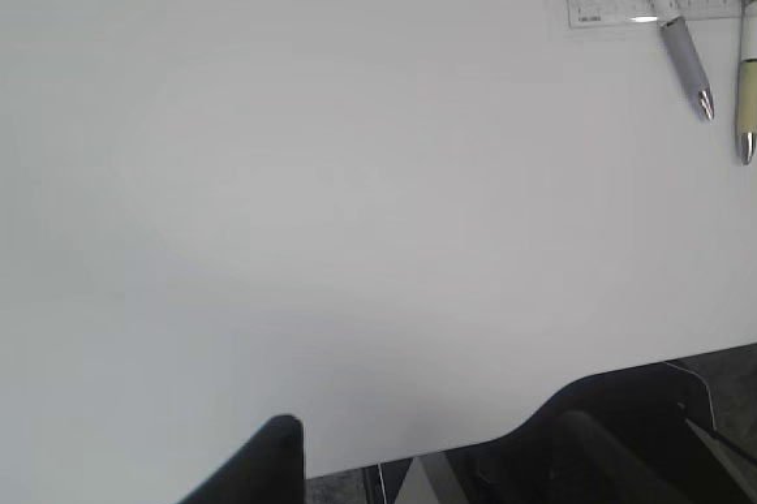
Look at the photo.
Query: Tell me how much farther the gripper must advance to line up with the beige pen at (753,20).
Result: 10.8 in
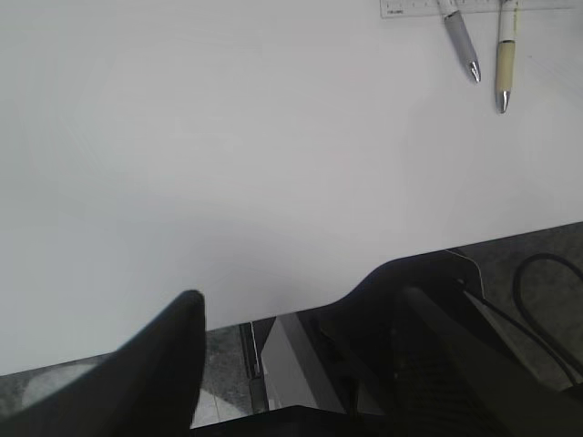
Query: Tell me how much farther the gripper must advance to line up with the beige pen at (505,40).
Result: 10.7 in
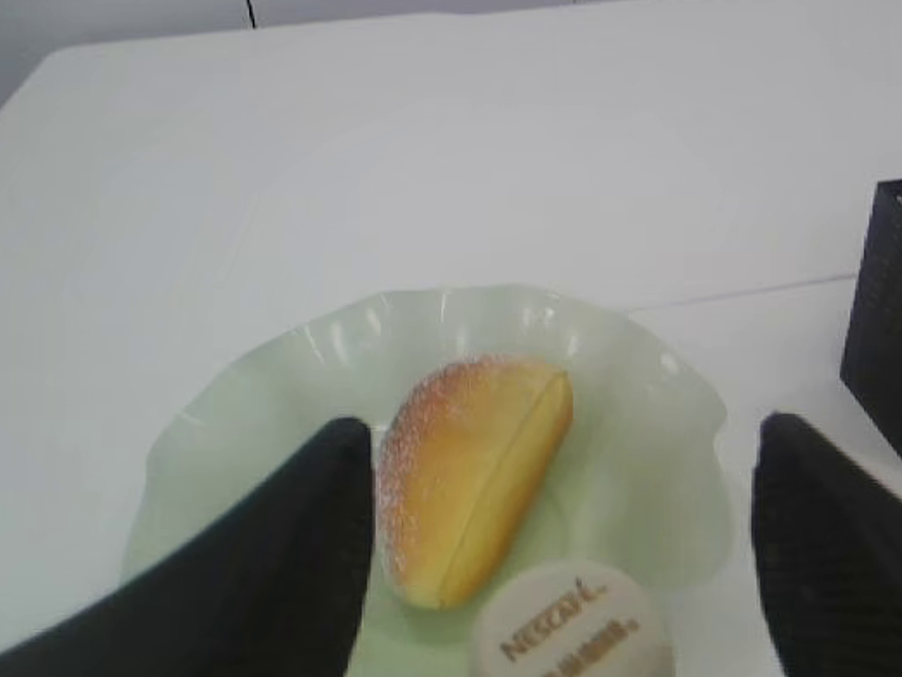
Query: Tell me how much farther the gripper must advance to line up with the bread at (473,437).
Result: 6.6 in
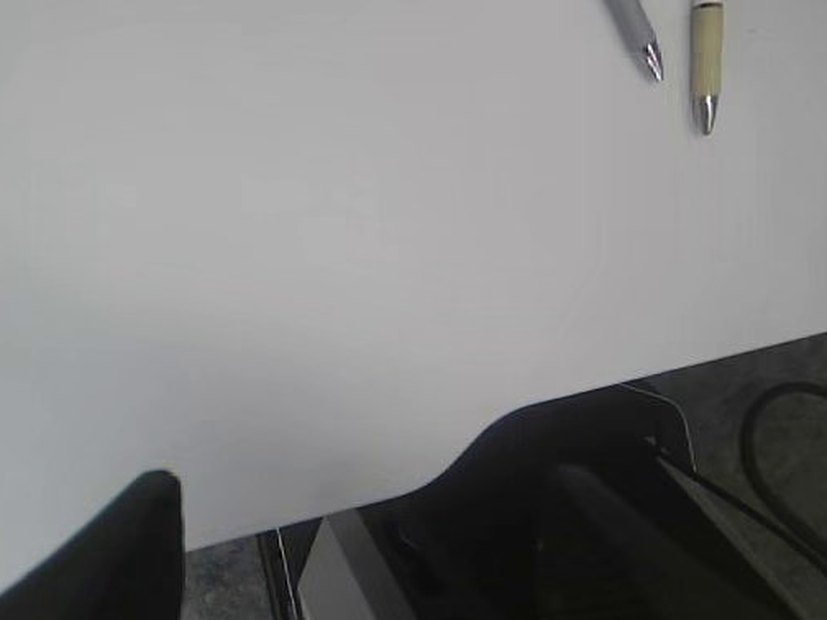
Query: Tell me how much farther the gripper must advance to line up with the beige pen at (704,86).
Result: 10.3 in
